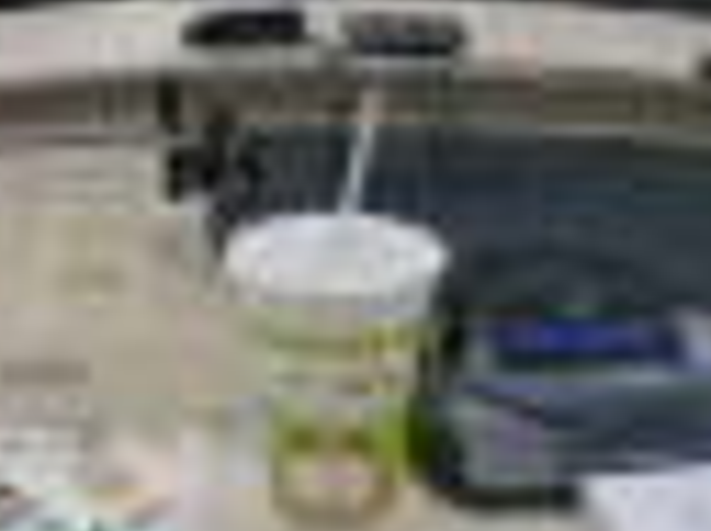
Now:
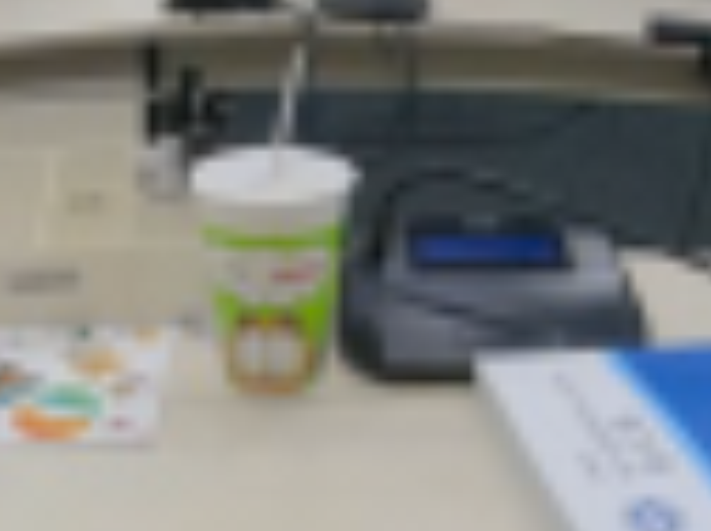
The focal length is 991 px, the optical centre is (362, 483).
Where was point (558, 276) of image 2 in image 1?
[669, 370]
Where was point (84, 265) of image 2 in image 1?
[93, 357]
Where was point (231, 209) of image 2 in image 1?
[288, 301]
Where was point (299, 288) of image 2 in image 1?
[372, 400]
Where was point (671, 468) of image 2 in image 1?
out of view
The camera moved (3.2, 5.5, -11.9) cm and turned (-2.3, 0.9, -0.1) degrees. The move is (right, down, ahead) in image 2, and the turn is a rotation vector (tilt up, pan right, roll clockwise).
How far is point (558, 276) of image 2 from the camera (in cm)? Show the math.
In image 1: (669, 370)
Lens distortion: too large to triangulate
Depth by eye ≈ 65.5 cm
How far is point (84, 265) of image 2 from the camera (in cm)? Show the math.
In image 1: (93, 357)
Lens distortion: too large to triangulate
Depth by eye ≈ 64.1 cm
